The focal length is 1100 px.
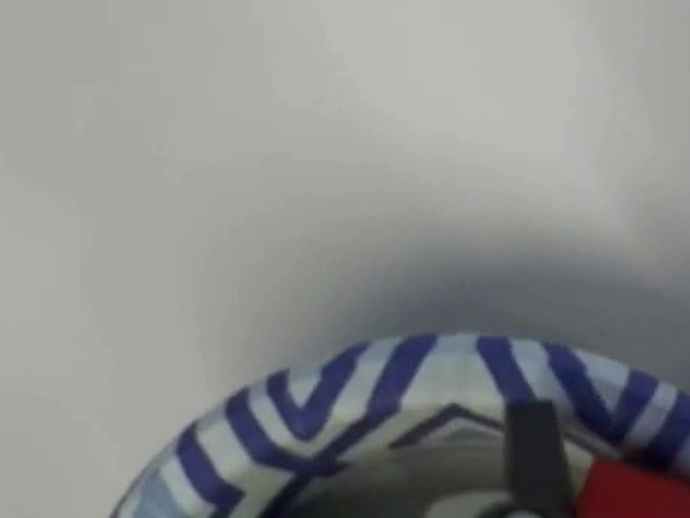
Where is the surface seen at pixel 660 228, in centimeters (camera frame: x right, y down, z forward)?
(5.4, -0.5, 18.5)

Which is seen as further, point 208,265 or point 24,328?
point 24,328

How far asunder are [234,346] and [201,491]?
0.062 metres

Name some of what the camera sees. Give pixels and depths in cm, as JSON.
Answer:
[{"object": "white plate", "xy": [451, 376], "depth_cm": 16.9}]

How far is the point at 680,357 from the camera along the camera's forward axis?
0.626ft

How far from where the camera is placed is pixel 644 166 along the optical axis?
0.599 ft

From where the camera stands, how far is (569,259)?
19.4cm

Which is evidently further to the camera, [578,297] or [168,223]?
[168,223]

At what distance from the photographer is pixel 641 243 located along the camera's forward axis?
0.187 m

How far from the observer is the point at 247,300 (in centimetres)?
22.9

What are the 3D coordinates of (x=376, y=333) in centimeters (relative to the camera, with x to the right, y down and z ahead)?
(0.6, 1.5, 21.7)

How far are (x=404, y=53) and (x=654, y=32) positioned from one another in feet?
0.143

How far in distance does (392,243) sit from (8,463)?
0.127 metres

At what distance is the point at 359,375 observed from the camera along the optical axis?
0.565ft

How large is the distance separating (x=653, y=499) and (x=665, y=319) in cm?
4.2

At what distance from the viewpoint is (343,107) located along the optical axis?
0.203 meters

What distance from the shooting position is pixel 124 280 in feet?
0.790

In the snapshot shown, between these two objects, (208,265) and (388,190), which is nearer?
(388,190)
